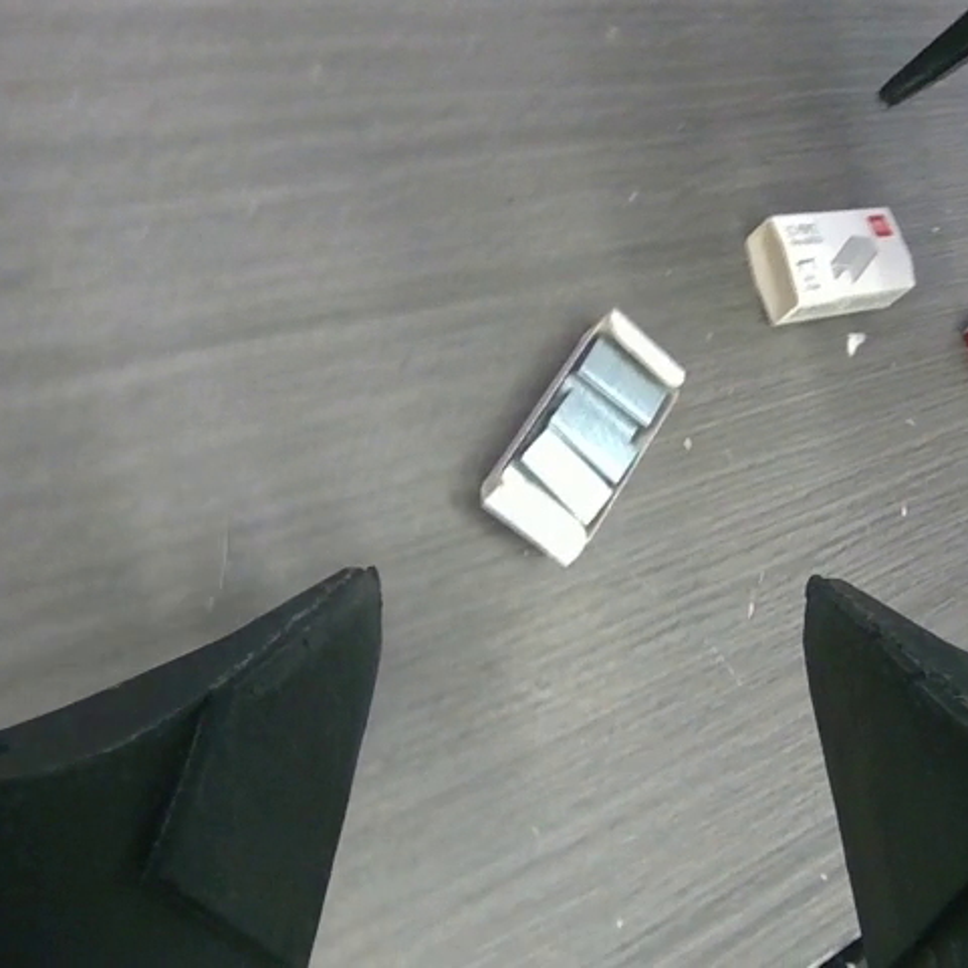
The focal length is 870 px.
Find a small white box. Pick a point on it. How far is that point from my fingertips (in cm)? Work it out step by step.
Where the fingertips would meet: at (589, 594), depth ~ 14.9 cm
Small white box: at (827, 257), depth ~ 28.1 cm
Forward = object depth - fingertip depth = 28.1 - 14.9 = 13.2 cm
Right of the fingertips ~ 7.5 cm
Down from the fingertips ~ -9.3 cm
Straight-line distance = sqrt(forward**2 + right**2 + down**2) = sqrt(13.2**2 + 7.5**2 + (-9.3)**2) = 17.8 cm
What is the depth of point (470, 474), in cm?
23.6
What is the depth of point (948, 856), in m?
0.09
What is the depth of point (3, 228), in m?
0.19
